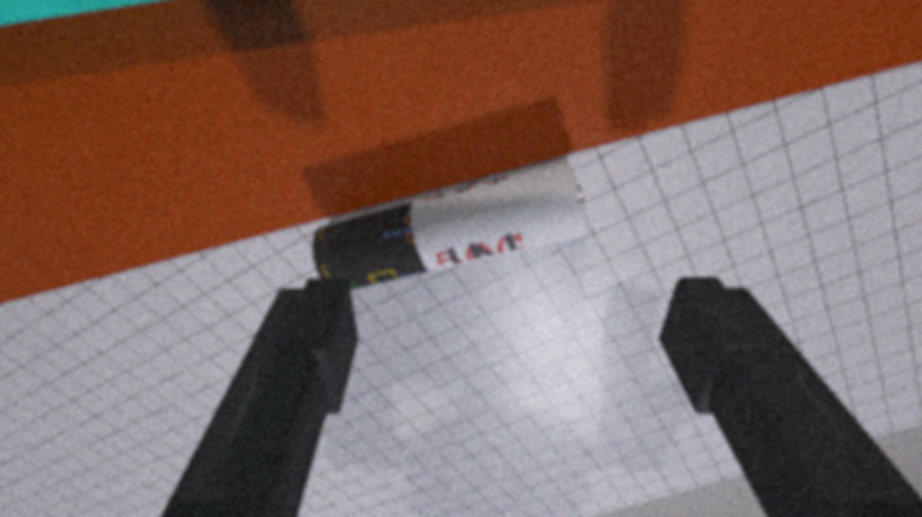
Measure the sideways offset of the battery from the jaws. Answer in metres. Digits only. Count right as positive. -0.012
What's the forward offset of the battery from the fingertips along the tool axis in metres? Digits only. 0.019
